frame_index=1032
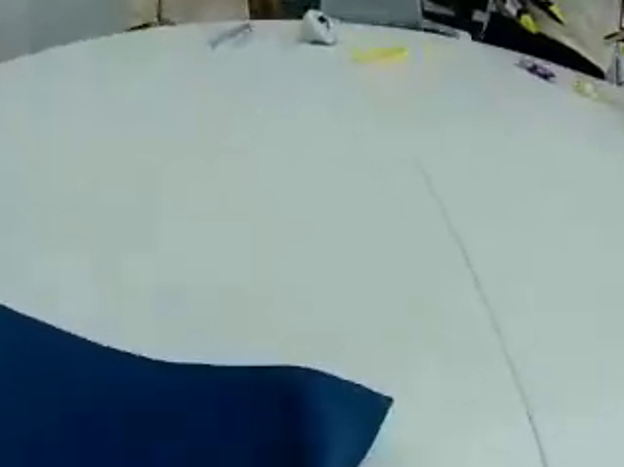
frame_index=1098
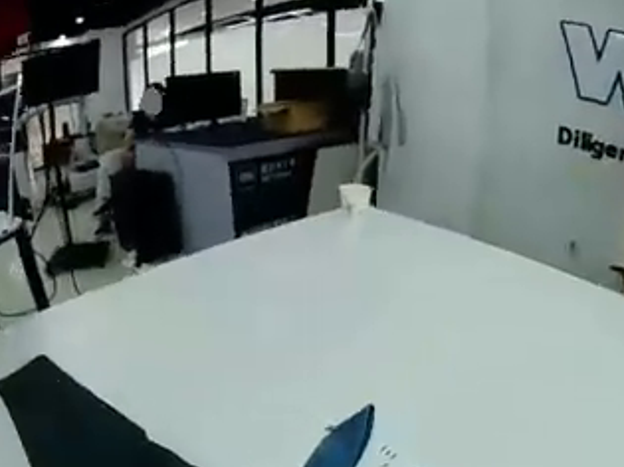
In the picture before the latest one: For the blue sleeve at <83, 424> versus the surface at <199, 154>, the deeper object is the surface at <199, 154>.
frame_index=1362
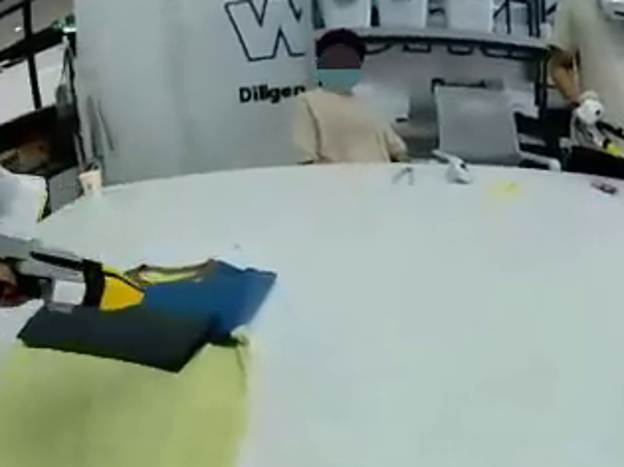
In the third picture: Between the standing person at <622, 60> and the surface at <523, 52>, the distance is 172.2 cm.
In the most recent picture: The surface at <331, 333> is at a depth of 44.6 cm.
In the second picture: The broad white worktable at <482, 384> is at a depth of 43.4 cm.
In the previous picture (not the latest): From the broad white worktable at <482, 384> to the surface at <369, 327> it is 17.2 cm.
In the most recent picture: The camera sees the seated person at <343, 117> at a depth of 175.7 cm.
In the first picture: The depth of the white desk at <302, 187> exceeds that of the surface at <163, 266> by 7.0 cm.
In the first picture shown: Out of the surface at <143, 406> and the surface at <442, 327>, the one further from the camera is the surface at <442, 327>.
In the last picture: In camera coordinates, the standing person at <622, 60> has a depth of 97.6 cm.
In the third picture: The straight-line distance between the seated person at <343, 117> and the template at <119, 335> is 148.7 cm.
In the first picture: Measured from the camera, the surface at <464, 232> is 28.8 cm away.
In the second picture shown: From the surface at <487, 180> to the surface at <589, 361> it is 209.4 cm.
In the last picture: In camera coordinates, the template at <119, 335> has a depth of 45.7 cm.
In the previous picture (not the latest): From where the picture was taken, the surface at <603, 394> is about 40.0 cm away.
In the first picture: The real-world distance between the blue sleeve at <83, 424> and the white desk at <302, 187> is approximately 22.2 cm.
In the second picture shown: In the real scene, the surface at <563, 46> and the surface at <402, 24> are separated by 96.6 cm, point to point.
